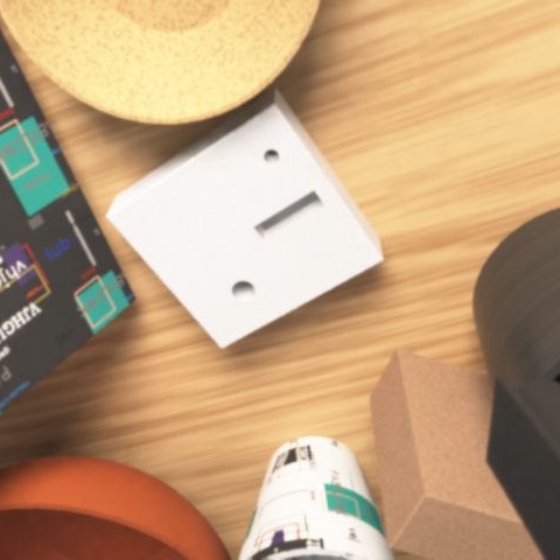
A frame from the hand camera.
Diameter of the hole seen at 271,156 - 0.5 cm
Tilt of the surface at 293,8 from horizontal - 52°
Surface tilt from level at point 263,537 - 79°
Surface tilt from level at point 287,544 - 80°
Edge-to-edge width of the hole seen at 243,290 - 0.9 cm
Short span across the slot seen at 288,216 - 0.7 cm
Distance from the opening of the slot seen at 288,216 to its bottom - 0.8 cm
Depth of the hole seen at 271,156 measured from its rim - 0.8 cm
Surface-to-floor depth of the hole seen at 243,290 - 1.1 cm
